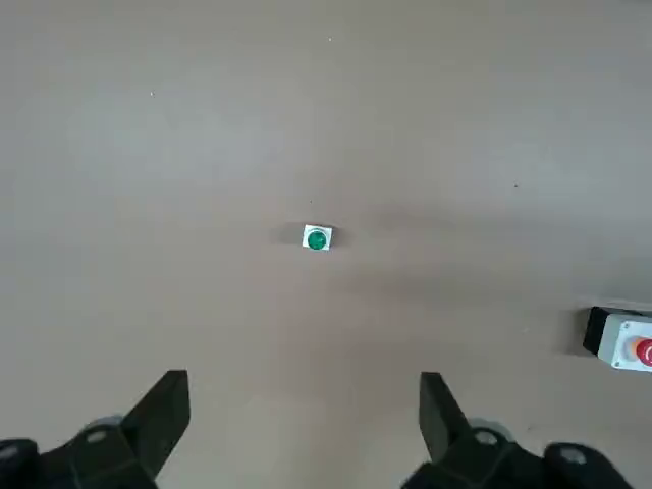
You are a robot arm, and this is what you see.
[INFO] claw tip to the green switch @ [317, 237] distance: 36.4 cm
